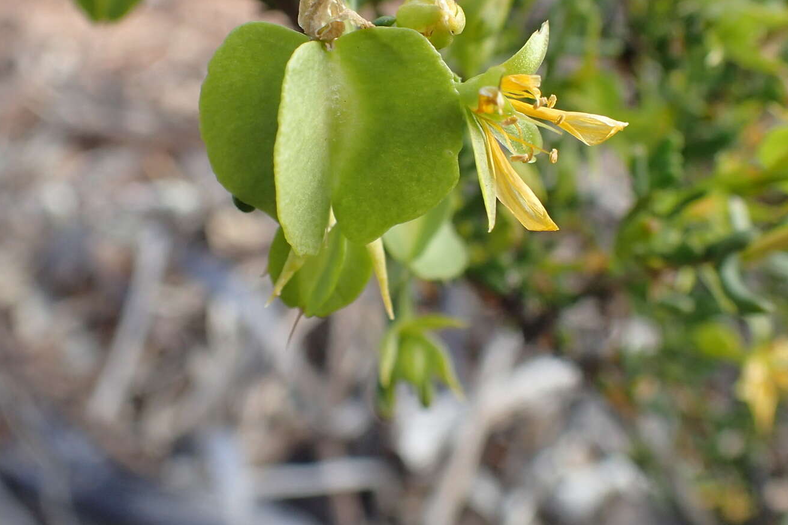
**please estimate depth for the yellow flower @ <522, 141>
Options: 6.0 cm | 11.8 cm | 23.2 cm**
6.0 cm

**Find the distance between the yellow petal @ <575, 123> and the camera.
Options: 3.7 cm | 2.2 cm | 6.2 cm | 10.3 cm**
6.2 cm

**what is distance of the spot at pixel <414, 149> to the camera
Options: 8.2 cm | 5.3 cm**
5.3 cm

